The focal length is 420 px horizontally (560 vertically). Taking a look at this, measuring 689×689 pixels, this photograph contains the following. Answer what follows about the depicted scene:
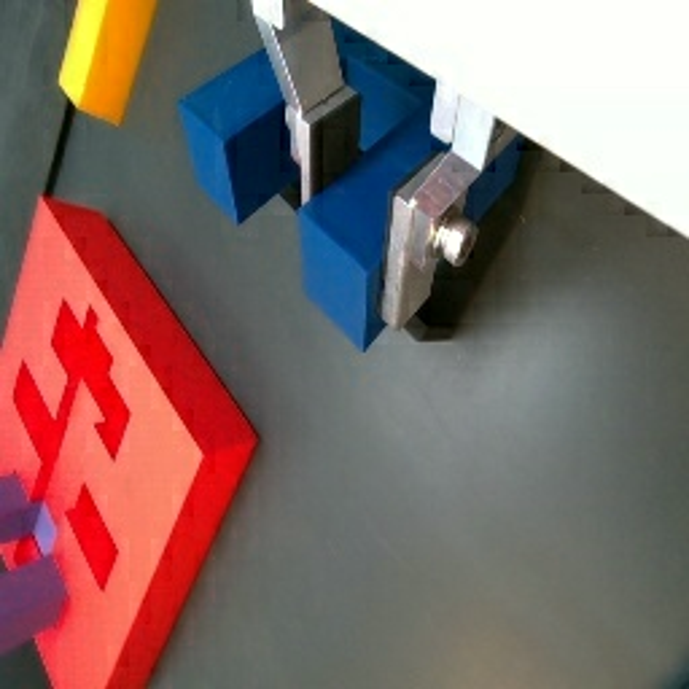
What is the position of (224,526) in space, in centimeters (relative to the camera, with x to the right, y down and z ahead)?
(-8.3, 10.0, 31.2)

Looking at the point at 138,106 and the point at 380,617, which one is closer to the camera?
the point at 380,617

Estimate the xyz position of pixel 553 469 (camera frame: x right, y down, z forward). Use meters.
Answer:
(0.105, 0.045, 0.203)

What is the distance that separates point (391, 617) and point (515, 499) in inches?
3.59

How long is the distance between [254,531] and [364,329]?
19.5cm

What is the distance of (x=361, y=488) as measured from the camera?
255mm

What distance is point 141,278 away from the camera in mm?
341

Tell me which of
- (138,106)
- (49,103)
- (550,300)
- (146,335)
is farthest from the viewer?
(49,103)

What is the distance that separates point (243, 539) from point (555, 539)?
0.203 metres

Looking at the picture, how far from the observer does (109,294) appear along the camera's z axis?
30.0 centimetres

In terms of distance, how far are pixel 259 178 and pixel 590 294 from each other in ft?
0.516

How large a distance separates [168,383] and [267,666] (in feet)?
0.535

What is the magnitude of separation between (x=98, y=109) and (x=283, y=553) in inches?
12.24

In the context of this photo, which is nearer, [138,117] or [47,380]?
[47,380]

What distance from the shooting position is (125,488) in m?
0.285

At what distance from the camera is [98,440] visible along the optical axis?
30.0 cm

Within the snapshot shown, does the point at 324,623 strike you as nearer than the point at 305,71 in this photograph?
No

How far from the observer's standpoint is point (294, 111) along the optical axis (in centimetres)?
14.0

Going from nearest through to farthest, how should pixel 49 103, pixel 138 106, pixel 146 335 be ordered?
pixel 146 335, pixel 138 106, pixel 49 103

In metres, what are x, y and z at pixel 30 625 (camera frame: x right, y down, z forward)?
(-0.225, 0.154, 0.308)

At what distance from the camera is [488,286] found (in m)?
0.217

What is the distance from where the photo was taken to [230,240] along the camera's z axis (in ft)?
1.004

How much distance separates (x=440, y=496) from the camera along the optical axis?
23.2 centimetres
